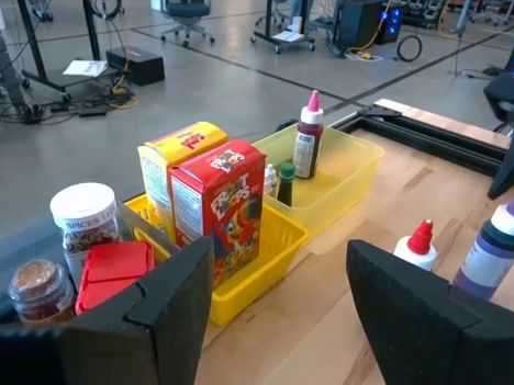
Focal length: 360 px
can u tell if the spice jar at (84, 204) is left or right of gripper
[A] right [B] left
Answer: B
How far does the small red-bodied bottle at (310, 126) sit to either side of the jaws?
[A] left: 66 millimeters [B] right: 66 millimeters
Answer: B
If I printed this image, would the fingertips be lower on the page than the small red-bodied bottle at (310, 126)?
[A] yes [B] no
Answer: A
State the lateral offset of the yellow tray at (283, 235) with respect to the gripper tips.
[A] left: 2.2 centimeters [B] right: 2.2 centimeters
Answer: B
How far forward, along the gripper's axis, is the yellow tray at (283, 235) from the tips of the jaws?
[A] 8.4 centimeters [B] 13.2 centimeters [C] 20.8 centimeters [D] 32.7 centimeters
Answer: C
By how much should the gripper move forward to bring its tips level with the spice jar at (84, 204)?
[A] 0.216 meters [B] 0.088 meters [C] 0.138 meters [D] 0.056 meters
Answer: C
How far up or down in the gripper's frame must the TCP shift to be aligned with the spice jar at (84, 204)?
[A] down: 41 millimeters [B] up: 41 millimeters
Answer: A
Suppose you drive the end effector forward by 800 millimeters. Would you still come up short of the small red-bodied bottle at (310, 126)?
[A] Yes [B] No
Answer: B
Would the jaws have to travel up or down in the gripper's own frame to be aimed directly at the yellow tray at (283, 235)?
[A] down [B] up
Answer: A
